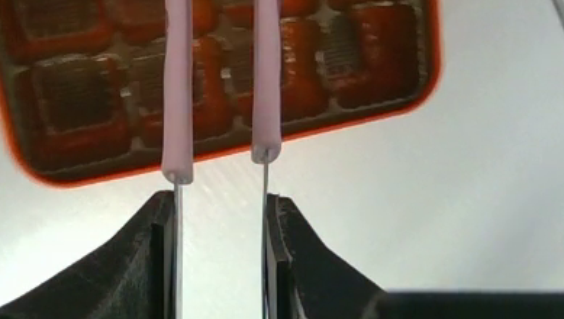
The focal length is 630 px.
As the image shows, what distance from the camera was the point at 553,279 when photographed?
412 mm

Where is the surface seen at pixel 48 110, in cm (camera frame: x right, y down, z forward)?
(-9.2, -1.9, 24.2)

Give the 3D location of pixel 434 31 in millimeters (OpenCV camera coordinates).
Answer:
(65, -56, 273)

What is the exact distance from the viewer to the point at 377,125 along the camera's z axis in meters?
0.342

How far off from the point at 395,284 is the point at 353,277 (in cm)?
29.1

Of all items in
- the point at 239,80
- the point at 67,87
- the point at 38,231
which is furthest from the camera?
the point at 38,231

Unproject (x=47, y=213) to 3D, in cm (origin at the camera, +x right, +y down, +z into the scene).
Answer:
(-11.4, 2.6, 29.9)

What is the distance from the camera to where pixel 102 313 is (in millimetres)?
78

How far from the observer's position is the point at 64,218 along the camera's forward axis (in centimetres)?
30.3

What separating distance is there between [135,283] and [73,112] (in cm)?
16.9

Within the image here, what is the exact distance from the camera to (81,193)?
30.2 cm

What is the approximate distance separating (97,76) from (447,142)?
0.202 m

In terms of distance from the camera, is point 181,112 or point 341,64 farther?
point 341,64

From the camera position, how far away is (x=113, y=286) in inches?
3.54

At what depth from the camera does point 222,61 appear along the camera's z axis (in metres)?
0.261

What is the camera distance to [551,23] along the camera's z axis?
1.177ft

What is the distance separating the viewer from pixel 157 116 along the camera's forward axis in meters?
0.257

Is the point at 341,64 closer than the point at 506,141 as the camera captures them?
Yes

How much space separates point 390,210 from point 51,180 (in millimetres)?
193

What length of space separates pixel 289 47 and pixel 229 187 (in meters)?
0.089

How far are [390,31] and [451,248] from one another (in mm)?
158

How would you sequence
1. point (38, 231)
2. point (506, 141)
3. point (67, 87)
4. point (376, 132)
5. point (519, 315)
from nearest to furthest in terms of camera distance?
point (519, 315) < point (67, 87) < point (38, 231) < point (376, 132) < point (506, 141)

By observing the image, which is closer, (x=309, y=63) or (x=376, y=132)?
(x=309, y=63)
